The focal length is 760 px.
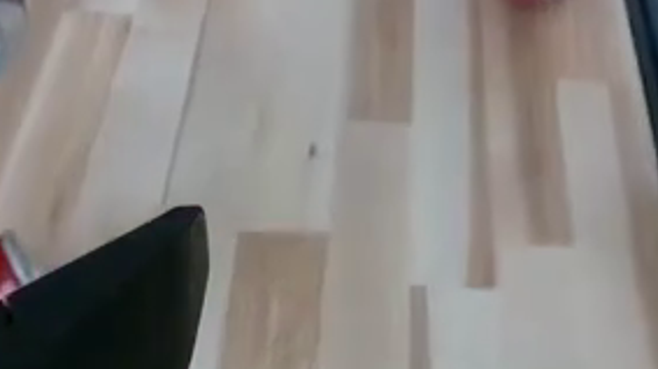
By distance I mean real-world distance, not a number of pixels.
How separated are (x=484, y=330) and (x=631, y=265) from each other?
8.7 cm

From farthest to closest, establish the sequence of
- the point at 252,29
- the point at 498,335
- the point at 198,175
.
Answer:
the point at 252,29 > the point at 198,175 > the point at 498,335

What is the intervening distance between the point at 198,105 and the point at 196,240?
34.6 centimetres

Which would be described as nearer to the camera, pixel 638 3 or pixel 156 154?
pixel 156 154

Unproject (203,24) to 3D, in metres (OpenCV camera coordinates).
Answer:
(-0.078, -0.102, 0.473)

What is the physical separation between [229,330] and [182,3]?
0.222 meters

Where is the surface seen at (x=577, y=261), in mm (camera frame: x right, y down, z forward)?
(129, 39, 386)

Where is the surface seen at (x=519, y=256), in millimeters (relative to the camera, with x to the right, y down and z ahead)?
(99, 37, 389)

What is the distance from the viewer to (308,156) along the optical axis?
42.2 centimetres

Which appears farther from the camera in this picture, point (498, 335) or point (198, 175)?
point (198, 175)

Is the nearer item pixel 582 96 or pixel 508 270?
pixel 508 270

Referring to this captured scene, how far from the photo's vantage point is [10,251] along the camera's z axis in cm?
33.6

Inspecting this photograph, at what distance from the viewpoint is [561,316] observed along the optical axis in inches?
14.60

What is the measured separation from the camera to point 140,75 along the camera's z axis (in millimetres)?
452

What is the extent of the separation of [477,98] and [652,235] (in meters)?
0.124

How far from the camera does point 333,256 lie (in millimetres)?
390

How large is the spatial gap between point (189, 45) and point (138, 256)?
1.281 feet

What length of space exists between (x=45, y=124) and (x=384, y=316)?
8.68 inches

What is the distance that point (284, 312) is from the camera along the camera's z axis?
37.5 cm

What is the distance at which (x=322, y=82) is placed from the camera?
448mm

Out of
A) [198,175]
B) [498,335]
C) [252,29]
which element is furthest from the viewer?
[252,29]

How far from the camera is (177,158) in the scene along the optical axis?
42.2 cm

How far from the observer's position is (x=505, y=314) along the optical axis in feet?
1.220
